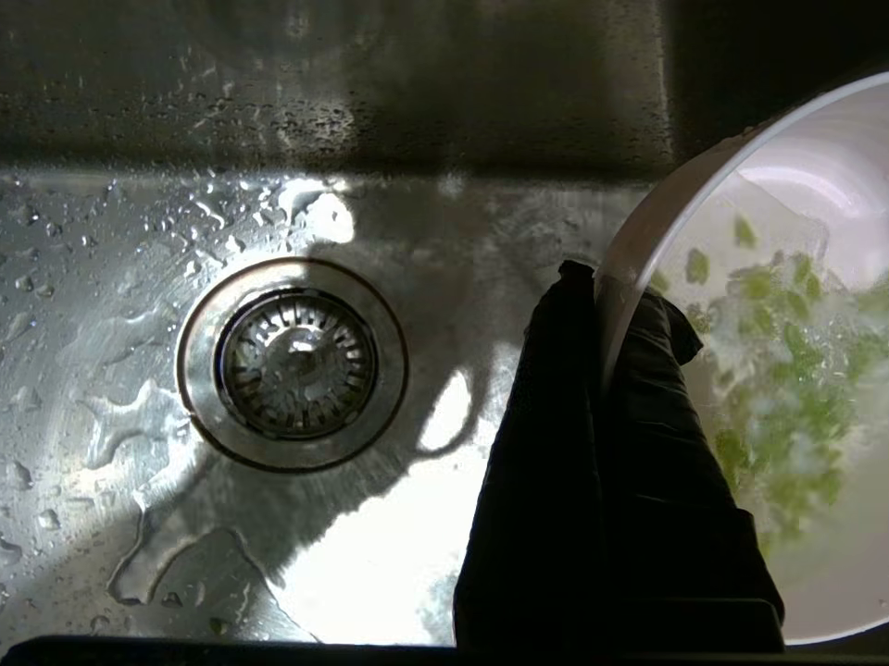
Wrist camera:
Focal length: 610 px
the round drain at (292, 348) width across (cm): 11.4
